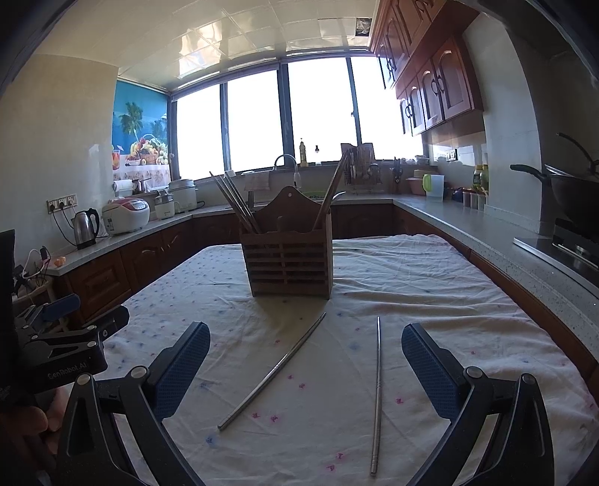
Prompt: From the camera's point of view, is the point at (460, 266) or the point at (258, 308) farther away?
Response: The point at (460, 266).

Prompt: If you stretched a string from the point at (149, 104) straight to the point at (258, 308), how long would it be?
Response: The distance is about 257.7 cm.

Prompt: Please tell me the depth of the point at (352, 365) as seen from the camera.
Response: Maybe 23.1 cm.

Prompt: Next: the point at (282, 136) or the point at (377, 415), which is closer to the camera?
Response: The point at (377, 415) is the nearer one.

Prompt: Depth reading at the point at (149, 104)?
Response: Approximately 158.7 cm.

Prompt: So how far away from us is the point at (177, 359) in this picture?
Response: Roughly 7.5 cm from the viewpoint.

